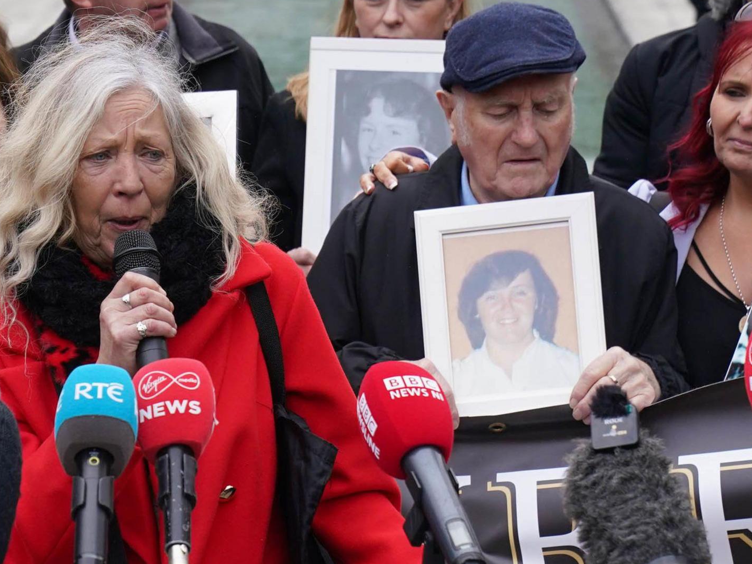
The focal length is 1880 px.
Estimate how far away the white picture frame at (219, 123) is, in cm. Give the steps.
Endpoints: (182, 94), (235, 168)
Actual size: about 24.6 cm
Apparent size = sqrt((235 - 182)^2 + (168 - 94)^2) = 91 px
Distance from the camera = focal length * actual size / apparent size = 1880 * 24.6 / 91 = 508.2 cm
